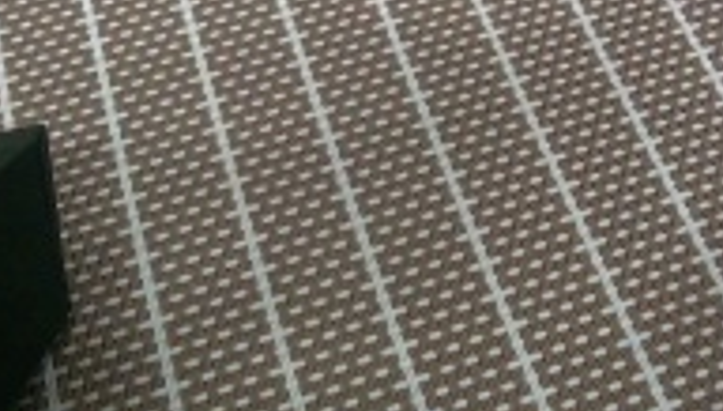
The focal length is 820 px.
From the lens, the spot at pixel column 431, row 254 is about 99 mm away.
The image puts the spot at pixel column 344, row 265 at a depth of 99 mm.
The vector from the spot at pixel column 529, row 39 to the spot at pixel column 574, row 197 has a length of 23 mm.
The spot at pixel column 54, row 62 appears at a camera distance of 109 mm.
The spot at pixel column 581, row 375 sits 94 mm from the camera.
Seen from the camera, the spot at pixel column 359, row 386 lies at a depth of 94 mm.
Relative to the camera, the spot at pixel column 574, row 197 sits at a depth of 101 mm.
